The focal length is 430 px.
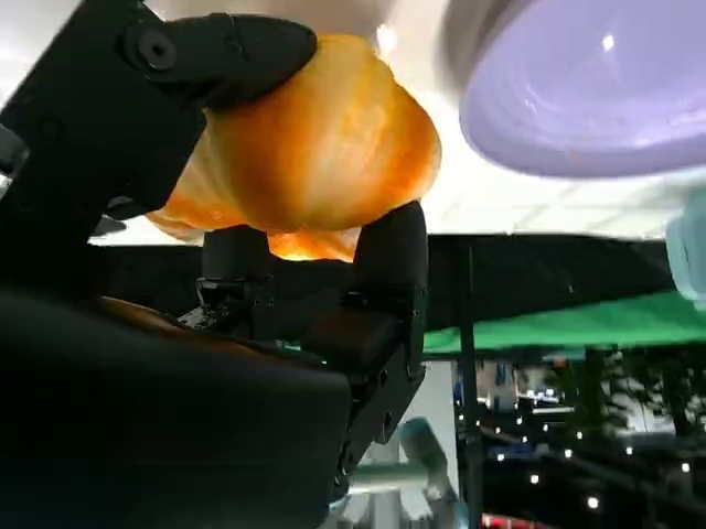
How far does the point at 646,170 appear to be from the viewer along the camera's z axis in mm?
241

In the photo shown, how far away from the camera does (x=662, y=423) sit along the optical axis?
397.7 cm

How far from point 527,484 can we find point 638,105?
16.399 feet

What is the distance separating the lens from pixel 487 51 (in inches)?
5.50

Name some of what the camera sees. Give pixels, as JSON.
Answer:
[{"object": "bread", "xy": [314, 149]}]

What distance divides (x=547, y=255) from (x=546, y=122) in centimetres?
69.4

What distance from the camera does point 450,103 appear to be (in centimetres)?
21.8

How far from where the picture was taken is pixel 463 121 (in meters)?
0.180

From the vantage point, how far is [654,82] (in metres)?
0.199

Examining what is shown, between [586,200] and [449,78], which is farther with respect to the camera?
[586,200]

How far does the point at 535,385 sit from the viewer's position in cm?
439.7

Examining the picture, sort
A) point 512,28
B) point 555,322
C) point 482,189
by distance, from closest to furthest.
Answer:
point 512,28, point 482,189, point 555,322

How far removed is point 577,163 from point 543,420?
4747 millimetres

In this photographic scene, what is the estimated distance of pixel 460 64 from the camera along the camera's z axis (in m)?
0.188

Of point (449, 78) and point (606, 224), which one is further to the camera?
point (606, 224)

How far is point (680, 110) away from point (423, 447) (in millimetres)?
1276

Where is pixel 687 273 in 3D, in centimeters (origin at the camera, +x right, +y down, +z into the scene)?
(26.8, 0.5, 34.3)

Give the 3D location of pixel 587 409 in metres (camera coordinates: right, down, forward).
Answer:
(2.287, 1.387, 4.191)
